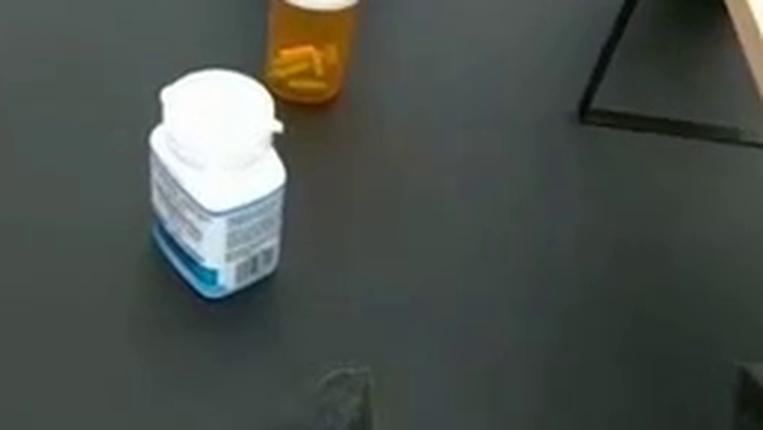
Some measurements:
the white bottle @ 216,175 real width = 0.05 m
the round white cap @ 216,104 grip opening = 0.04 m
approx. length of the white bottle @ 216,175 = 0.09 m
